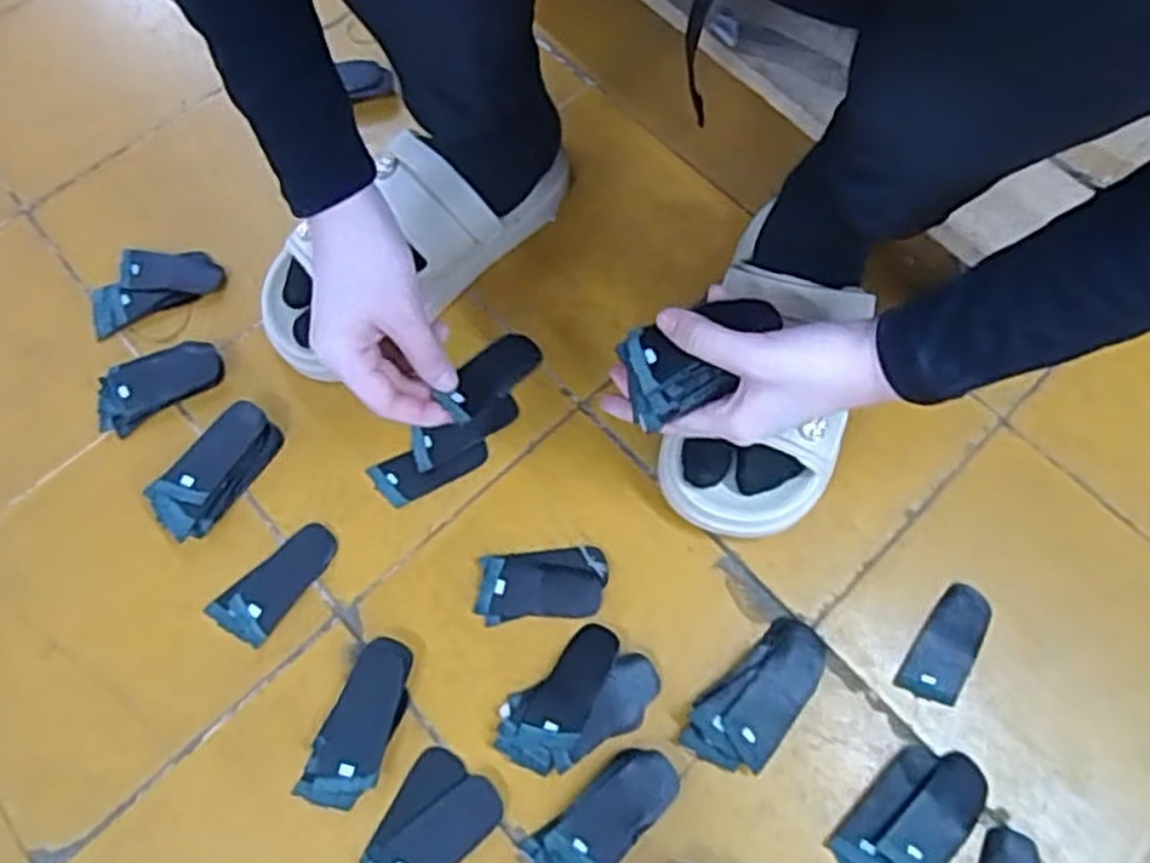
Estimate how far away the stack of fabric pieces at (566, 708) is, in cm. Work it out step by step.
Edge pixels: (519, 766), (638, 653)
Real span ≈ 9.4 cm
Span in the image = √((638 - 519)² + (766 - 653)²) = 164 px
Focal length ≈ 860 px
Distance = focal length · real span / span in the image = 860 · 9.4 / 164 = 49.3 cm
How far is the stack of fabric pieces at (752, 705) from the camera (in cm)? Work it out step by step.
Edge pixels: (802, 621), (707, 762)
Real span ≈ 9.9 cm
Span in the image = √((802 - 707)² + (762 - 621)²) = 170 px
Distance = focal length · real span / span in the image = 860 · 9.9 / 170 = 50.1 cm
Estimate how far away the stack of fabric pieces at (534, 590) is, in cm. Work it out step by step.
Edge pixels: (478, 590), (609, 580)
Real span ≈ 8.1 cm
Span in the image = √((609 - 478)² + (590 - 580)²) = 131 px
Distance = focal length · real span / span in the image = 860 · 8.1 / 131 = 53.2 cm
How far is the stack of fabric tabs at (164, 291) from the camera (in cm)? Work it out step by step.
Edge pixels: (92, 323), (223, 268)
Real span ≈ 10.4 cm
Span in the image = √((223 - 92)² + (323 - 268)²) = 142 px
Distance = focal length · real span / span in the image = 860 · 10.4 / 142 = 63.0 cm
